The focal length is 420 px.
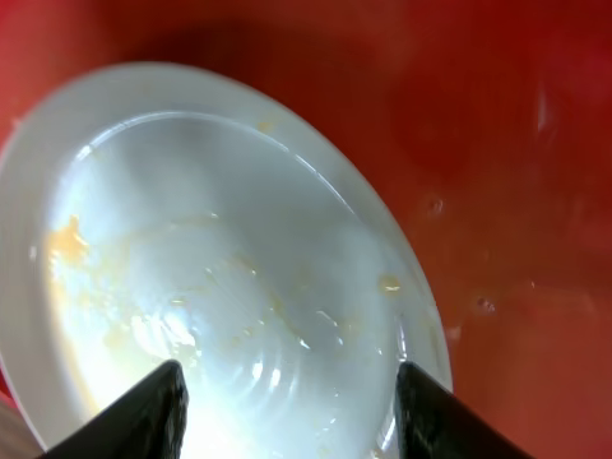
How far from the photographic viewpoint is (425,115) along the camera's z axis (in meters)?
0.112

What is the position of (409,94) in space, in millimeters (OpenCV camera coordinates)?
(28, -36, 112)

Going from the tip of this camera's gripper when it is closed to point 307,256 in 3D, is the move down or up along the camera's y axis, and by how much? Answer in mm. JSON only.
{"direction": "up", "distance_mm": 26}

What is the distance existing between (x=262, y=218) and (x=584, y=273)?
9.1 centimetres

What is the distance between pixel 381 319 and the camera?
0.130 m

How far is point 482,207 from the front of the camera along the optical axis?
0.114 meters

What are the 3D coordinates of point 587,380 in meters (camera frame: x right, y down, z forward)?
(0.079, 0.042, 0.118)

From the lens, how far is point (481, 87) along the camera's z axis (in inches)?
4.16

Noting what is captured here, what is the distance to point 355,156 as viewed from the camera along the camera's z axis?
0.122m

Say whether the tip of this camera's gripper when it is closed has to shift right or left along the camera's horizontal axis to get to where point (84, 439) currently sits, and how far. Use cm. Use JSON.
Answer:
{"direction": "left", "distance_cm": 2.8}

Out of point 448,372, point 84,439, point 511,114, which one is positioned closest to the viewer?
point 84,439

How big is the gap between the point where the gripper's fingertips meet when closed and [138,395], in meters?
0.035

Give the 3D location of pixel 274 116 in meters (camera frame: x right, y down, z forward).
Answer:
(-0.009, -0.034, 0.124)

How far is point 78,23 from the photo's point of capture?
0.143 m

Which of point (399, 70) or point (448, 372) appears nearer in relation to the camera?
point (399, 70)

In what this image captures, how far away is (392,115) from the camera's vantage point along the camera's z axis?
0.378ft

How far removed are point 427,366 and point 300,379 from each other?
0.042 meters

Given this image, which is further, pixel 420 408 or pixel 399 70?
pixel 399 70

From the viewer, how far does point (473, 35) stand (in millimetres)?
103

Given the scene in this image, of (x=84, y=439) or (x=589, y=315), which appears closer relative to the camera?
(x=84, y=439)

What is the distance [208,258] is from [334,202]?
0.158 ft

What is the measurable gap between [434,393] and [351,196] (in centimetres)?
6.3

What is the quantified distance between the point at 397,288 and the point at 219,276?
0.193 ft

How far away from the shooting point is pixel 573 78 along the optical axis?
0.323ft

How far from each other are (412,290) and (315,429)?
61 mm

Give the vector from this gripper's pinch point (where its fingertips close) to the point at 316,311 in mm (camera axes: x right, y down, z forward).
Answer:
(7, -8, 40)

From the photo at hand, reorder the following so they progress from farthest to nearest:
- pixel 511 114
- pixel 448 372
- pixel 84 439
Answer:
pixel 448 372 > pixel 511 114 > pixel 84 439
